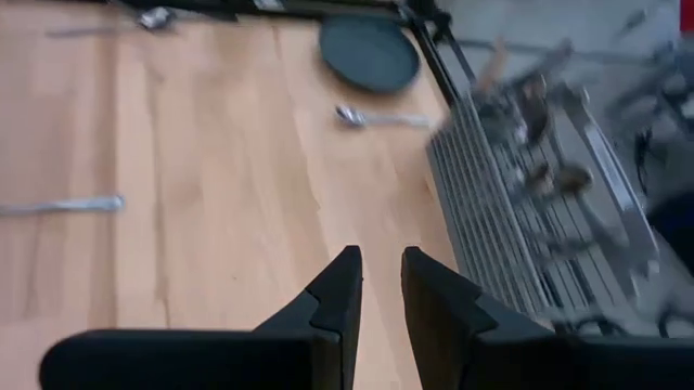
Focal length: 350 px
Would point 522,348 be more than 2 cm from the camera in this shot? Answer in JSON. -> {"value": true}
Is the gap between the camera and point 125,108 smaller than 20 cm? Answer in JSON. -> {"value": false}
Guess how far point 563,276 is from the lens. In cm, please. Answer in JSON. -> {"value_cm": 38}
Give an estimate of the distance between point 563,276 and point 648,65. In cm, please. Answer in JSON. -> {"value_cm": 368}
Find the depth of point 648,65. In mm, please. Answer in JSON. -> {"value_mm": 2953}
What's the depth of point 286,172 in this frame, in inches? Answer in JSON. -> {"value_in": 19}
